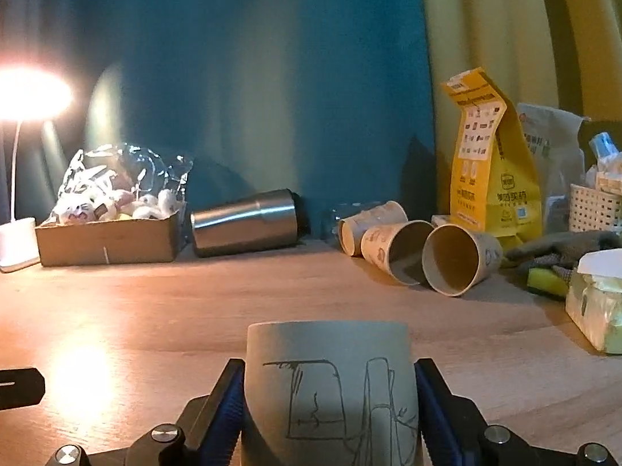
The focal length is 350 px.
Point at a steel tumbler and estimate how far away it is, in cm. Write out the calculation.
Location: (244, 223)
Edges: (192, 231), (301, 216)
Apparent size = sqrt((301 - 192)**2 + (231 - 216)**2) = 110 px
Physical size ~ 16.0 cm
Distance from the camera = focal length * physical size / apparent size = 350 * 16.0 / 110 = 50.9 cm
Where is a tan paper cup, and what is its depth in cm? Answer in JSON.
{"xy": [330, 460], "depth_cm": 8.4}
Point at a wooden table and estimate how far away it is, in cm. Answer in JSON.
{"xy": [535, 357], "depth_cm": 23.7}
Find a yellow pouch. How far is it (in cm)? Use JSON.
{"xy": [490, 163], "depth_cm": 38.6}
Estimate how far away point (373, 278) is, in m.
0.409
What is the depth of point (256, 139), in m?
0.553
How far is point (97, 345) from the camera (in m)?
0.254
